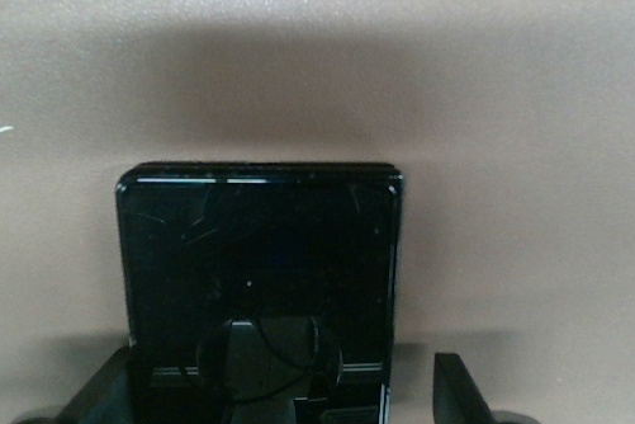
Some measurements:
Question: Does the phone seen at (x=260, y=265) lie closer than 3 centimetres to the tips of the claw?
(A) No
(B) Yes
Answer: (A)

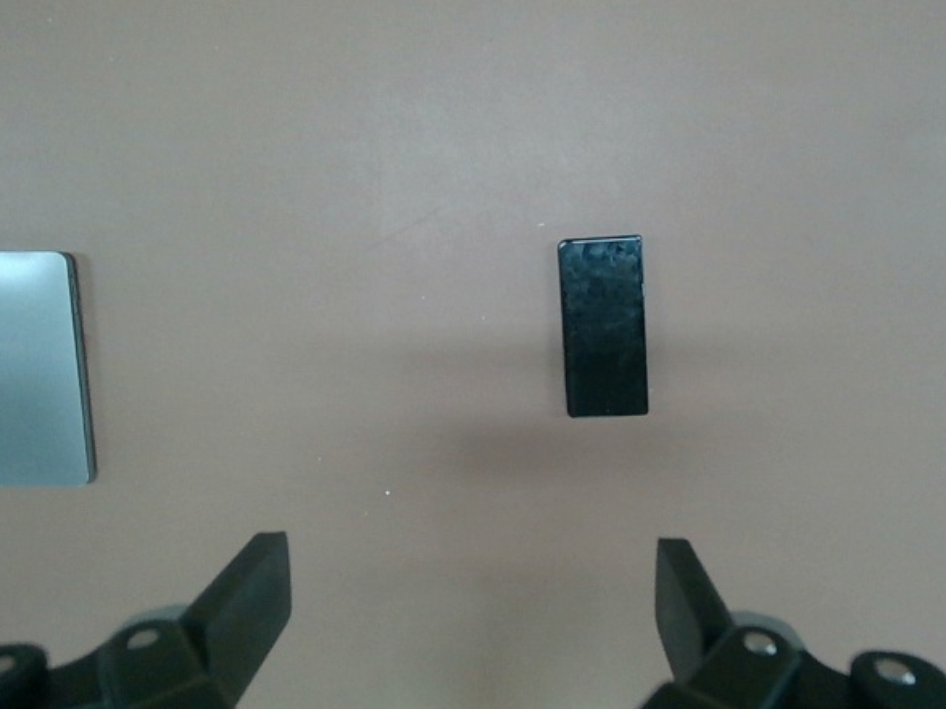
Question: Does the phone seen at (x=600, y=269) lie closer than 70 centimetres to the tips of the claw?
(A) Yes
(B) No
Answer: (A)

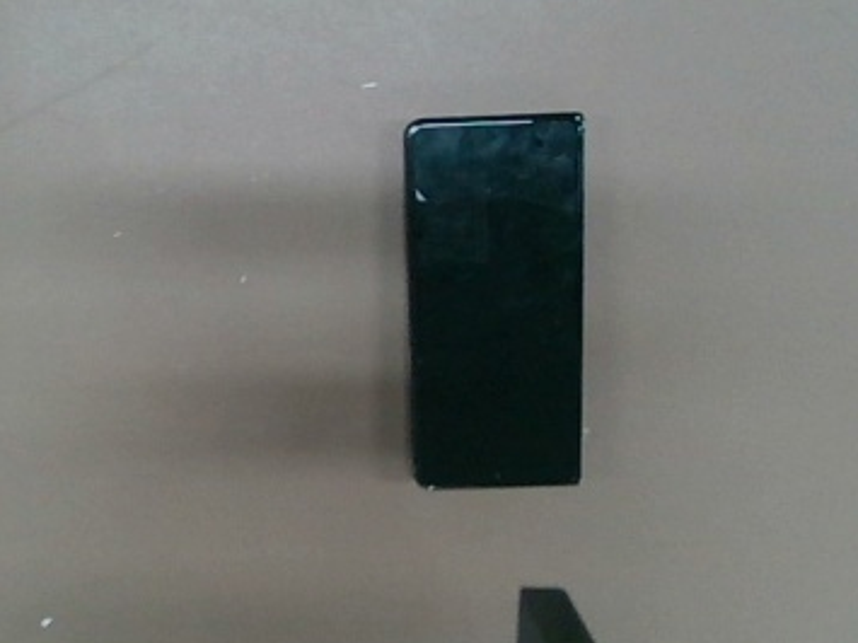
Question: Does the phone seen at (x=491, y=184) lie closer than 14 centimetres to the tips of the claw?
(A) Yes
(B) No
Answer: (B)

